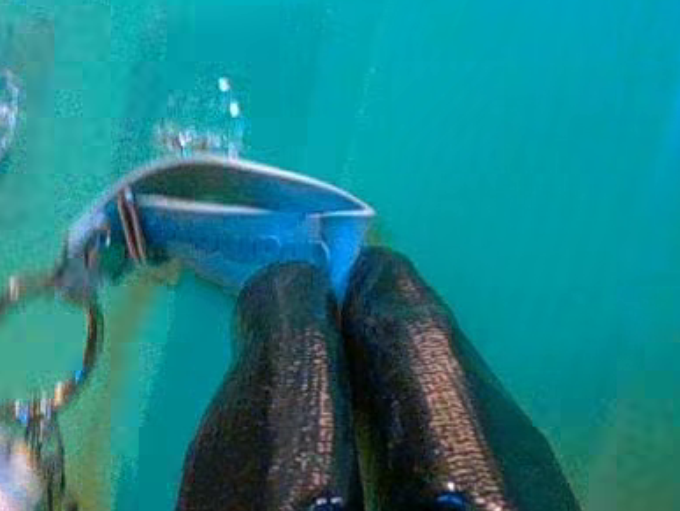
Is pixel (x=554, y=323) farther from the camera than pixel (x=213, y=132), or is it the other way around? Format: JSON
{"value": "pixel (x=213, y=132)"}

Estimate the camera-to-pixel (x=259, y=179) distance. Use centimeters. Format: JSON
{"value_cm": 11.4}

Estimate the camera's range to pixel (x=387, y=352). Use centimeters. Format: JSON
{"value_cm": 8.0}

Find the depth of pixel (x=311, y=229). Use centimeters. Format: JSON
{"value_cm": 11.0}

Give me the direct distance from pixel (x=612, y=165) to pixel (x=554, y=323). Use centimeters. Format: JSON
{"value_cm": 2.0}

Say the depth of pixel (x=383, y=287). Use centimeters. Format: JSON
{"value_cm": 9.4}

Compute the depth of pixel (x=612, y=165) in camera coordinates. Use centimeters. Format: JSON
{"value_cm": 8.8}

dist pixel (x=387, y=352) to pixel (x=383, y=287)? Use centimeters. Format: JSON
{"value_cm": 1.5}

